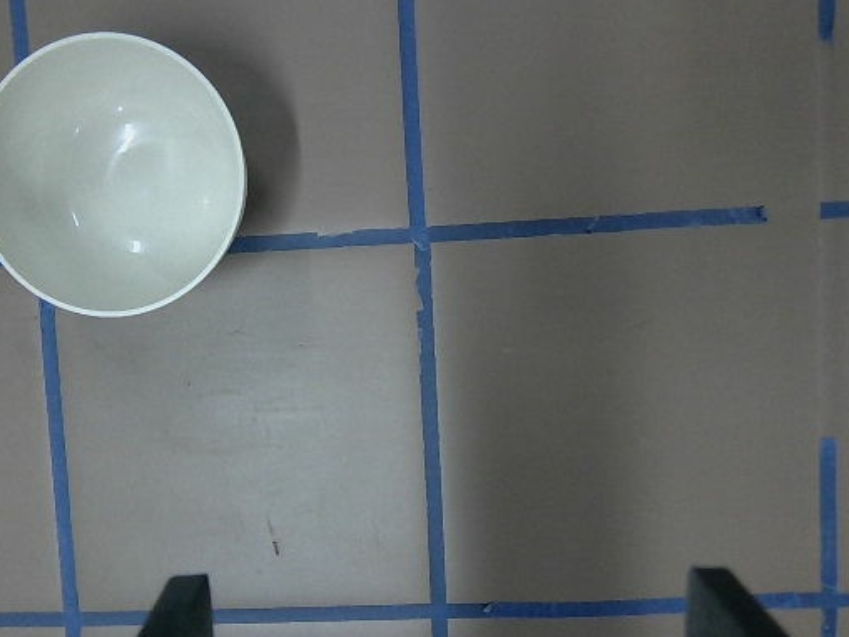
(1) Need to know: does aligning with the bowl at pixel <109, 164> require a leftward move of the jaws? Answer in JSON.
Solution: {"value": true}
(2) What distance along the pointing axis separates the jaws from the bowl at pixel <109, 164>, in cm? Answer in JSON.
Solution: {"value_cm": 32.9}
